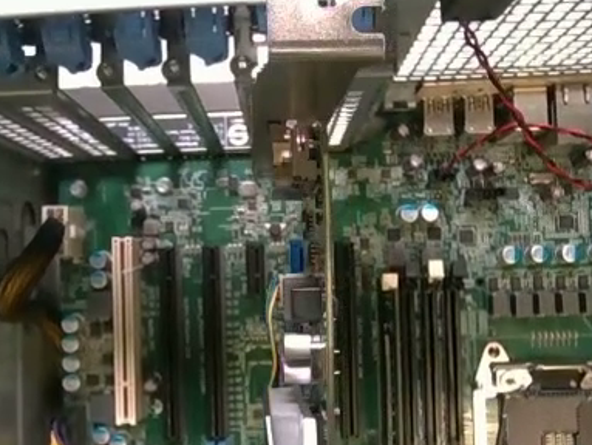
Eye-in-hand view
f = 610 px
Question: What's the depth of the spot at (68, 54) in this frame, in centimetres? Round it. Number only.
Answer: 17

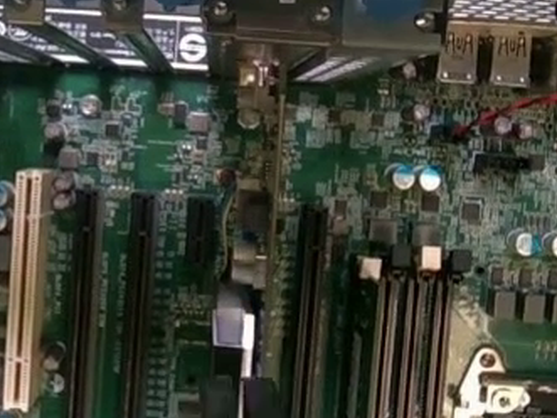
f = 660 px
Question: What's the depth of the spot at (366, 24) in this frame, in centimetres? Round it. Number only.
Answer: 13

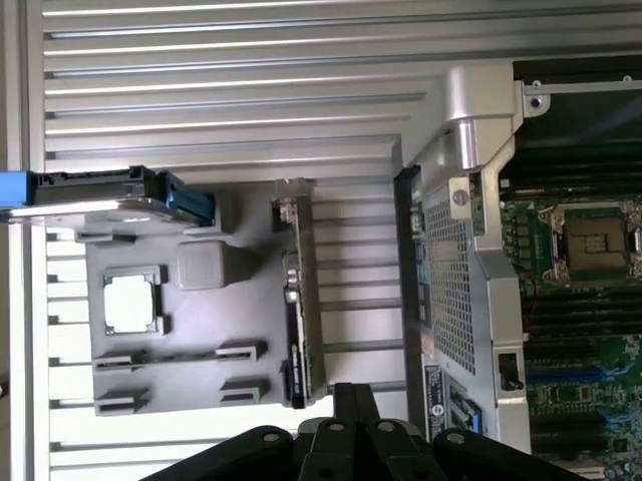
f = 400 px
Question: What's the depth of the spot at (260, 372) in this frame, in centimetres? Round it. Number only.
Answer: 37

